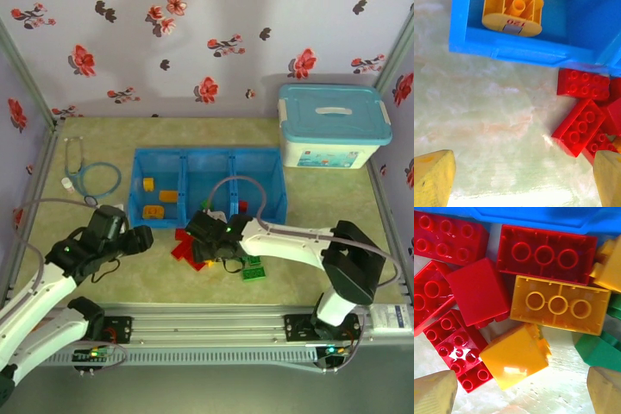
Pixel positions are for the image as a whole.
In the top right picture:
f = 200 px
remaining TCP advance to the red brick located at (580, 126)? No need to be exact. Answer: 4 in ahead.
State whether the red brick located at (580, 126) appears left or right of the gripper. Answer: Right!
